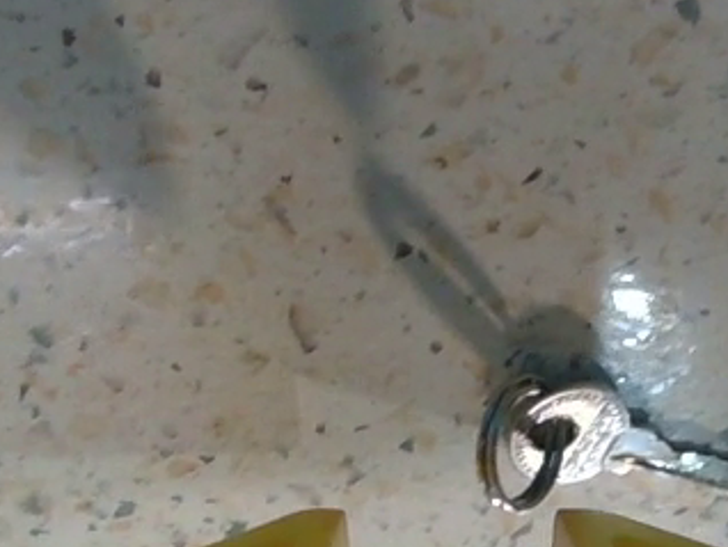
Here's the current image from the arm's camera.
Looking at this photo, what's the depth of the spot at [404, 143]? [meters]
Roughly 0.091 m
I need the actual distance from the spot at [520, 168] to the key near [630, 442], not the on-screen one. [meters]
Roughly 0.038 m
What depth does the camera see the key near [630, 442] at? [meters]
Roughly 0.107 m
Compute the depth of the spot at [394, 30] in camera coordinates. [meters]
Roughly 0.085 m
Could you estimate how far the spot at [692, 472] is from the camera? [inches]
Roughly 4.3 in
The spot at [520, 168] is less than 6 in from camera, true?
Yes
